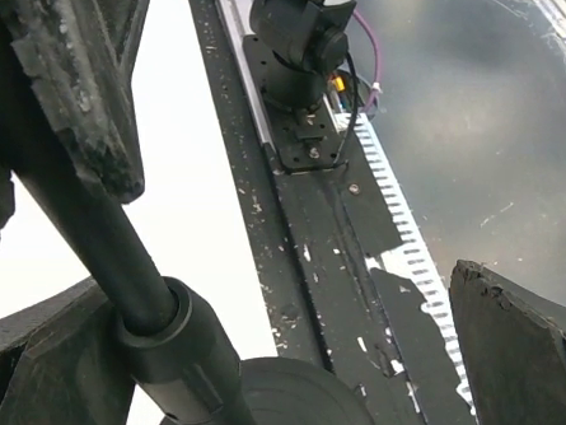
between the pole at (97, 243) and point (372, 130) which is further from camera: Point (372, 130).
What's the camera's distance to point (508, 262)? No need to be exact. 49 cm.
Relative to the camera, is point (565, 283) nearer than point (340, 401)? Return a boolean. False
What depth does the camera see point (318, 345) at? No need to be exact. 42 cm.
